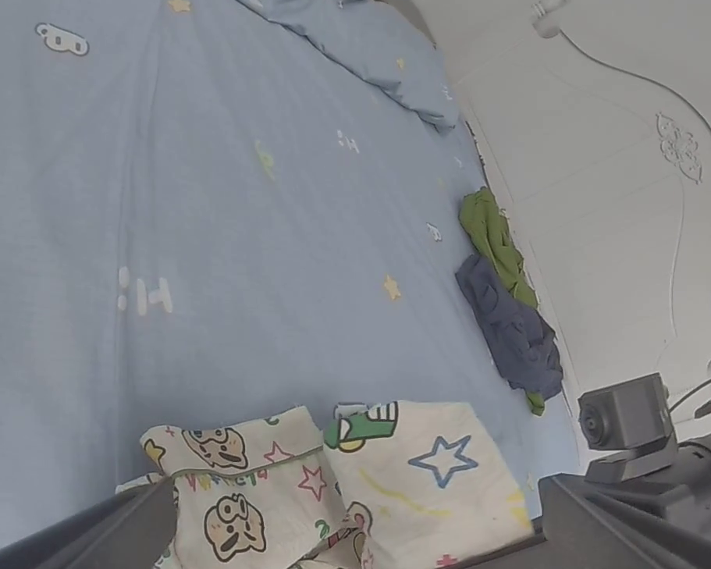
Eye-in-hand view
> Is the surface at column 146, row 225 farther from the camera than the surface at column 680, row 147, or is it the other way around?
Probably the surface at column 680, row 147.
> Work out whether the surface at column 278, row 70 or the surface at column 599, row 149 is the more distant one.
The surface at column 599, row 149 is farther.
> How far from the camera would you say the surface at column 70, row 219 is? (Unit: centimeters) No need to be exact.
Estimated at 25 cm.
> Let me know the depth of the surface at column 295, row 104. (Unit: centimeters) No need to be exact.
I'd estimate 53 cm.
